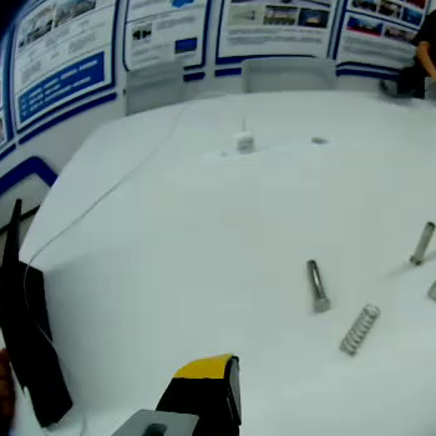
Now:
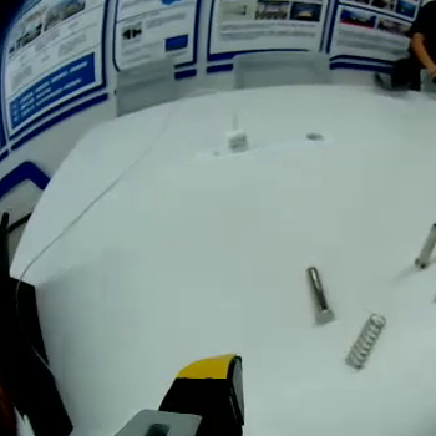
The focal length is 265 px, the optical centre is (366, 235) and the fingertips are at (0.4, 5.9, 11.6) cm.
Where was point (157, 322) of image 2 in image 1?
[161, 314]
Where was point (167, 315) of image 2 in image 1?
[171, 308]
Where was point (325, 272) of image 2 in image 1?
[324, 265]
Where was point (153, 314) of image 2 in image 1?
[157, 306]
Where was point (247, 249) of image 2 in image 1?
[250, 244]
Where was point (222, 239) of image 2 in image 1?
[227, 234]
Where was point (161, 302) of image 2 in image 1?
[165, 294]
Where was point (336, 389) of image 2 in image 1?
[331, 379]
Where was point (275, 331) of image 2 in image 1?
[274, 320]
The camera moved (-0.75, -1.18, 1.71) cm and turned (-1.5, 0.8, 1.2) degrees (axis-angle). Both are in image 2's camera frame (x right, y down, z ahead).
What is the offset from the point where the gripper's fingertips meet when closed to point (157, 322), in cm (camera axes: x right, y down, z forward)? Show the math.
Match in image 1: (161, 314)
Lens distortion: too large to triangulate
Depth by eye ≈ 18.2 cm
Right of the camera ≈ -19.8 cm
Down from the camera ≈ 8.2 cm
From the fingertips = (right, down, depth) − fingertips = (-19.8, 8.2, 18.2) − (0.4, 5.9, 11.6) = (-20.2, 2.3, 6.6) cm
If I closed now, would that point be between the fingertips? no
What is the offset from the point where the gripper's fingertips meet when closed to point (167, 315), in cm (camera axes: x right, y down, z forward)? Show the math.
Match in image 1: (171, 308)
Lens distortion: too large to triangulate
Depth by eye ≈ 19.0 cm
Right of the camera ≈ -18.9 cm
Down from the camera ≈ 7.6 cm
From the fingertips = (right, down, depth) − fingertips = (-18.9, 7.6, 19.0) − (0.4, 5.9, 11.6) = (-19.3, 1.7, 7.4) cm
If I closed now, would that point be between the fingertips? no
